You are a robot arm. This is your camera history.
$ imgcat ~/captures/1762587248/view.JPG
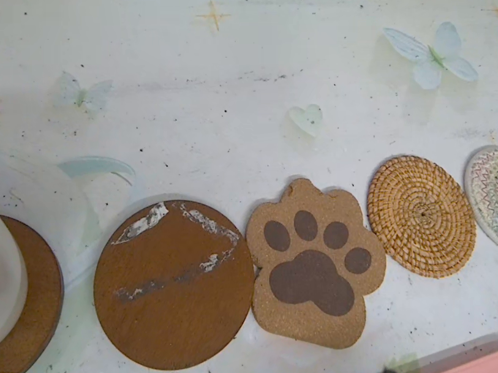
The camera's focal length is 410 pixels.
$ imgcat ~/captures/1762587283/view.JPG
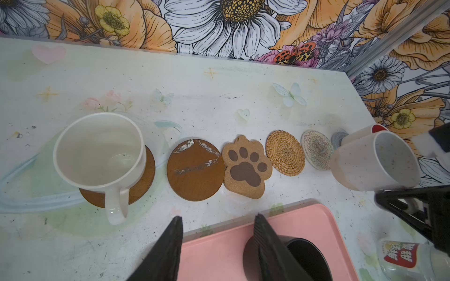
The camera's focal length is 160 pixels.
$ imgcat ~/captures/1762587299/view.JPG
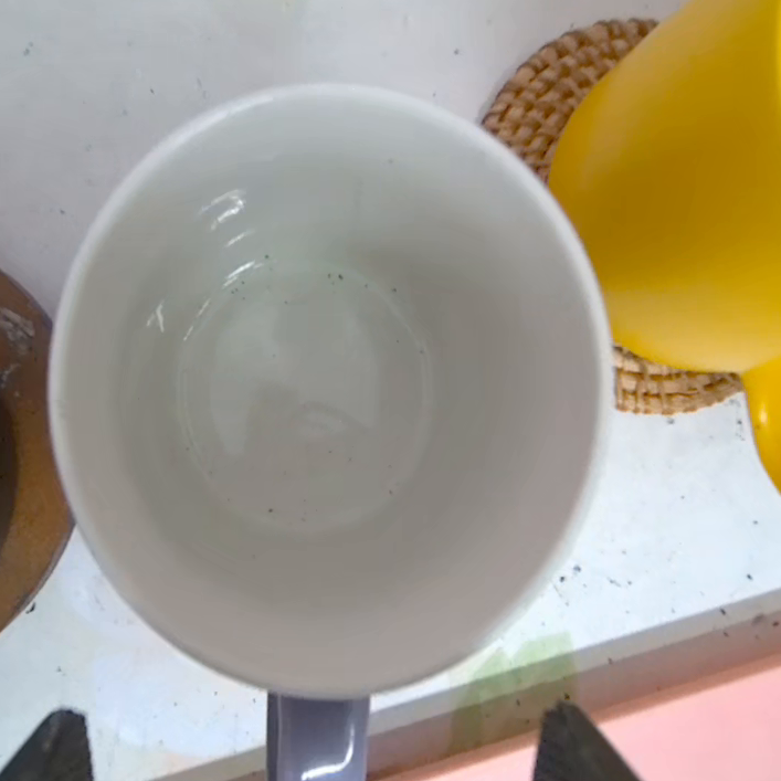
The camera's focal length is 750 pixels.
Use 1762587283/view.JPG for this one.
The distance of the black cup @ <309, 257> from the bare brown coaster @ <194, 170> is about 211 mm.
